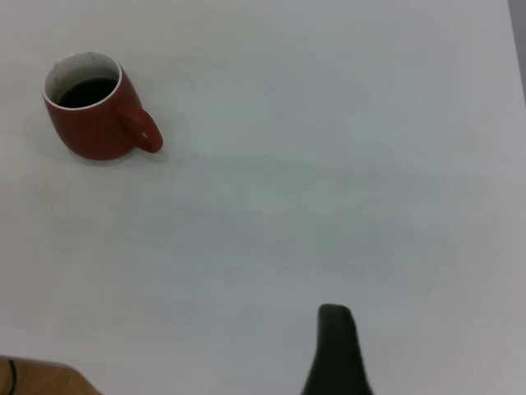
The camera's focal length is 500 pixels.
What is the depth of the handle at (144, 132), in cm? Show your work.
Actual size ≈ 6.2 cm
Edge pixels: (126, 105), (156, 151)
Size in the image = √((156 − 126)² + (151 − 105)²) = 55 px
Distance from the camera = focal length × actual size / size in the image = 500 × 6.2 / 55 = 56.4 cm
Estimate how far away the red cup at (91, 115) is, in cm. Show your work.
Actual size ≈ 9.4 cm
Edge pixels: (59, 134), (134, 90)
Size in the image = √((134 − 59)² + (134 − 90)²) = 87 px
Distance from the camera = focal length × actual size / size in the image = 500 × 9.4 / 87 = 54.0 cm
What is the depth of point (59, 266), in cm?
51.9
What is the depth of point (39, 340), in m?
0.482
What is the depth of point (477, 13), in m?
0.706
